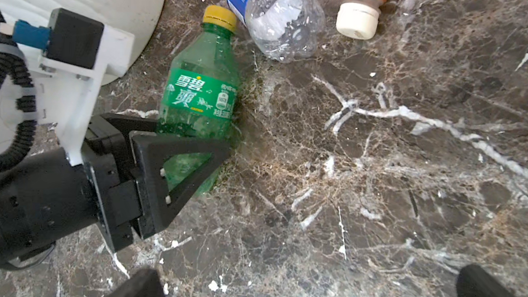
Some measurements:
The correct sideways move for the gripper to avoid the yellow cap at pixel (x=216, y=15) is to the right.
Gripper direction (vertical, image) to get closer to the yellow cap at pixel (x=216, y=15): up.
